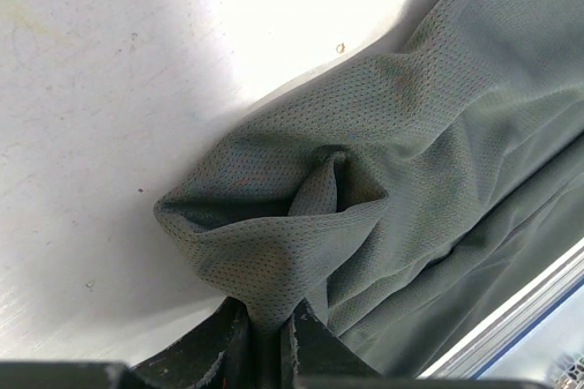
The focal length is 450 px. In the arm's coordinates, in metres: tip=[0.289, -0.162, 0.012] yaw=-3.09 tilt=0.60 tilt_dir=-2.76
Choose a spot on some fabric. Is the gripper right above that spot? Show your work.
Fabric: at (392, 196)
Going straight down, the gripper lands at: (265, 280)
Offset right in the image ~ 0.042 m
Offset up in the image ~ 0.026 m
Image right, in the arm's axes = (cos(yaw), sin(yaw)) = (cos(-3.09), sin(-3.09)) = (-0.999, -0.052)
Image up, in the arm's axes = (-sin(yaw), cos(yaw)) = (0.052, -0.999)
Move = offset right * image right + offset up * image up = 0.042 * (-0.999, -0.052) + 0.026 * (0.052, -0.999) = (-0.041, -0.028) m
New position = tip + move = (0.289, -0.162) + (-0.041, -0.028) = (0.248, -0.190) m
Length of the move = sqrt((-0.041)**2 + (-0.028)**2) = 0.050 m
Lined up (within 0.02 m)? 0.050 >= 0.02, so no
